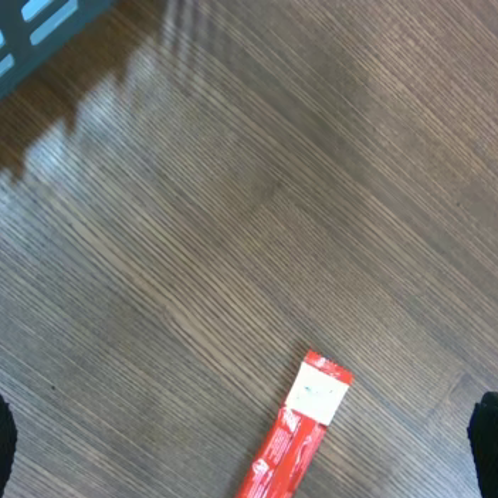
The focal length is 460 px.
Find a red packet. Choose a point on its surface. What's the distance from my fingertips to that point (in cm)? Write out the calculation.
Where the fingertips would meet: pixel (240, 419), depth: about 9.5 cm
Red packet: pixel (321, 385), depth: about 25.5 cm
Forward = object depth - fingertip depth = 25.5 - 9.5 = 16.0 cm
Right of the fingertips: about 4.3 cm
Down from the fingertips: about 3.7 cm
Straight-line distance = sqrt(forward^2 + right^2 + down^2) = sqrt(16.0^2 + 4.3^2 + 3.7^2) = 17.0 cm
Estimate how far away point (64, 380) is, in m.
0.233
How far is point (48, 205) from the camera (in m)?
0.235
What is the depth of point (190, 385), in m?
0.247
